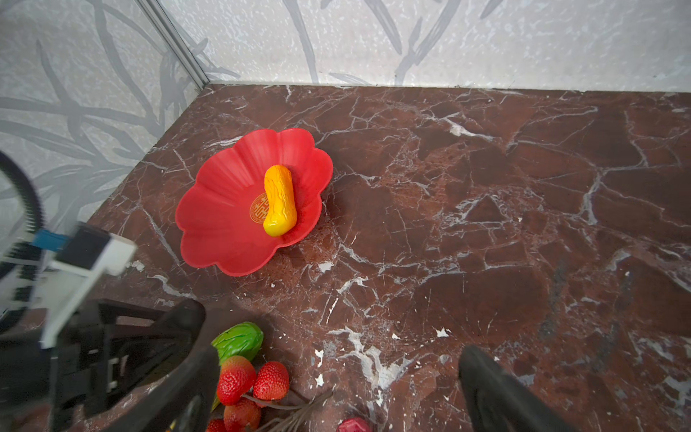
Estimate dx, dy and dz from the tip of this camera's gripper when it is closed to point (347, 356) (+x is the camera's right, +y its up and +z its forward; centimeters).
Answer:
(1.3, -9.6, 18.1)

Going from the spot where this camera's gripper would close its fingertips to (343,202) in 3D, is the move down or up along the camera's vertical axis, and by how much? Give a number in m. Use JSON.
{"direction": "up", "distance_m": 0.072}

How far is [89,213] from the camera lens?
585 millimetres

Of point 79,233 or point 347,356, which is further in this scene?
point 347,356

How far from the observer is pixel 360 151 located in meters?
0.424

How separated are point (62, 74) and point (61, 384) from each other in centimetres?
62.4

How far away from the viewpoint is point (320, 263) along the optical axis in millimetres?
339

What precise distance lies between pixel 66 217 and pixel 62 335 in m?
0.537

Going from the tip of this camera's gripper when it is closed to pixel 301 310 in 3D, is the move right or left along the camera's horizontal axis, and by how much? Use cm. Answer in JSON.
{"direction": "left", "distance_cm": 4.4}

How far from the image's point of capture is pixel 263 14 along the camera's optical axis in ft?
1.691

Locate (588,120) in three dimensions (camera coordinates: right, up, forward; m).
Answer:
(0.358, 0.129, 0.346)

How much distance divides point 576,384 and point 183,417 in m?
0.314

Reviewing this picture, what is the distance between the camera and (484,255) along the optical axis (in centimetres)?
29.2

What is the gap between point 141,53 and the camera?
0.610 metres

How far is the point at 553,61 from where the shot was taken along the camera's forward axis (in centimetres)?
38.6

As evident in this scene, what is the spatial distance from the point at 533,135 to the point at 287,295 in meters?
0.415

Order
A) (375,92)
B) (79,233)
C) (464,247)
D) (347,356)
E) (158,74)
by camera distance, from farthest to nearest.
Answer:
(158,74)
(375,92)
(464,247)
(347,356)
(79,233)

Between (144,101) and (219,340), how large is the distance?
0.663 metres

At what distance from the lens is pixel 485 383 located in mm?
77

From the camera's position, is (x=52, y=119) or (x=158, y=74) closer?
(x=52, y=119)

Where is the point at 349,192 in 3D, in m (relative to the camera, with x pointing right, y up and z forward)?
(0.021, 0.037, 0.386)

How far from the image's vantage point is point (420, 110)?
1.432 ft

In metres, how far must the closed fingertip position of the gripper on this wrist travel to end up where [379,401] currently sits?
0.204

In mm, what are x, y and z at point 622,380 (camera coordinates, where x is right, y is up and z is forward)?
(253, -134, 215)

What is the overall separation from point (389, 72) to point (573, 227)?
1.314ft

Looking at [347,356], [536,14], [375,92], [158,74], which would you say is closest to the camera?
[347,356]

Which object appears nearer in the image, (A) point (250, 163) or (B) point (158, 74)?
(A) point (250, 163)
